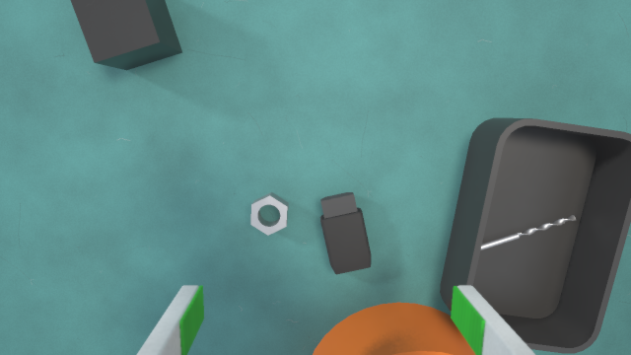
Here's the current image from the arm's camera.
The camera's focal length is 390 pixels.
Question: Distance of the tray at (533, 192) from the lens? No need to be exact.
Answer: 9 inches

Question: Report the depth value at the plug at (345, 234). No need to be exact.
Answer: 8 inches

Question: Say the depth of the surface at (132, 111). No need to be exact.
Answer: 8 inches

